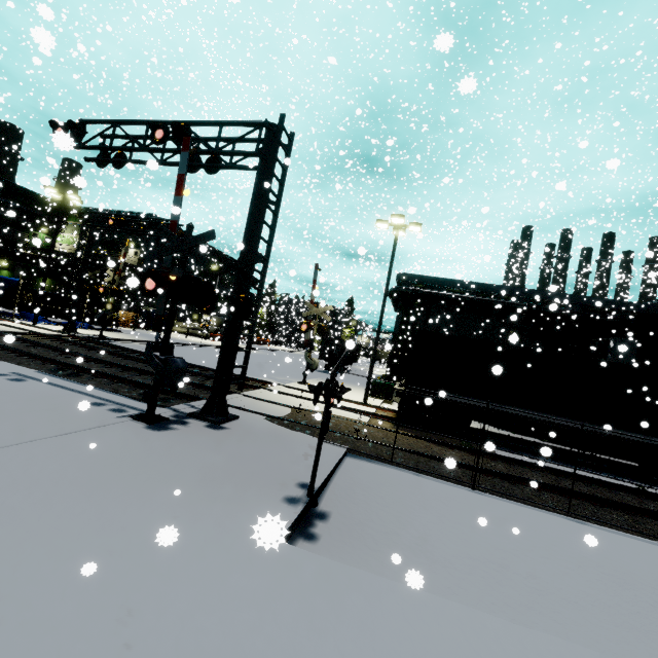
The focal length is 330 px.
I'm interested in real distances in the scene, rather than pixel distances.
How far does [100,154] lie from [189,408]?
1003 centimetres

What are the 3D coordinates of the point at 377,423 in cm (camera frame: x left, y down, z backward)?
(-205, 394, -1379)

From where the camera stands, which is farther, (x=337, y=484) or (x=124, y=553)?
(x=337, y=484)

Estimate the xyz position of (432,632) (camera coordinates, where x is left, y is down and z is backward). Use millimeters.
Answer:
(-1084, 3187, -3451)

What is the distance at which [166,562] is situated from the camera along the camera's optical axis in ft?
12.1

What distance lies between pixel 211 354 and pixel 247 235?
73.5 feet

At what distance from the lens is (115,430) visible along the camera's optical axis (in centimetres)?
726

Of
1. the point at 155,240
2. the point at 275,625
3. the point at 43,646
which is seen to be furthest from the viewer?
the point at 155,240

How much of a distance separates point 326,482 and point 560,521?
17.6ft

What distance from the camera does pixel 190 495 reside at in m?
5.21

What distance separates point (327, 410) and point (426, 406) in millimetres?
8971

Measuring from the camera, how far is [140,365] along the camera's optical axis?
16.9 meters

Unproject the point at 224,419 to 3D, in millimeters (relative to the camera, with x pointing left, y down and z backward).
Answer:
(2956, 2578, -9320)

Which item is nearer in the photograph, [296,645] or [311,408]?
[296,645]

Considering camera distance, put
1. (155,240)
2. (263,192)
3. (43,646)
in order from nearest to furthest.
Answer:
(43,646) → (263,192) → (155,240)

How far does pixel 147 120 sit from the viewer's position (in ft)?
35.0

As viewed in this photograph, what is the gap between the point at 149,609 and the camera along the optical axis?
122 inches

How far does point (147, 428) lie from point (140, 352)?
47.4ft

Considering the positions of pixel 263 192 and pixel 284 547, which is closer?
pixel 284 547

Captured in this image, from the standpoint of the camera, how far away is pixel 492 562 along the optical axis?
5.53m

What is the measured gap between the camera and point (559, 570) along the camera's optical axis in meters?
5.60

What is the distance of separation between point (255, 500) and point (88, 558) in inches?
93.2

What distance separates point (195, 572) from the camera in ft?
12.0
